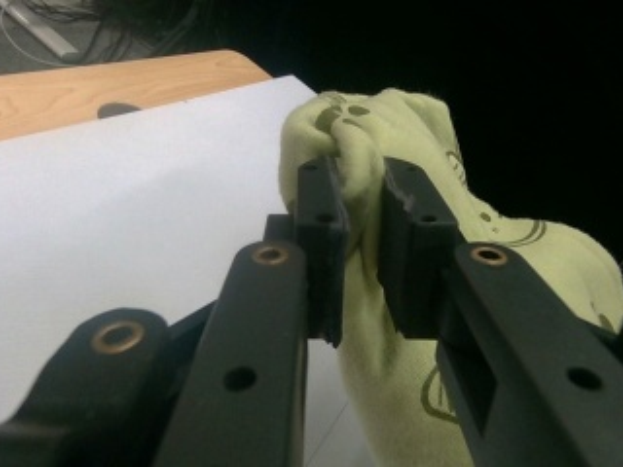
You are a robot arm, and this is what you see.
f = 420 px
Measured from the camera, pixel (283, 251) is 8.1 cm away.
Of the two, pixel (378, 76) and the fabric at (372, 146), the farther is pixel (378, 76).
The z-distance from the camera to pixel (365, 248) is 10.8 cm.
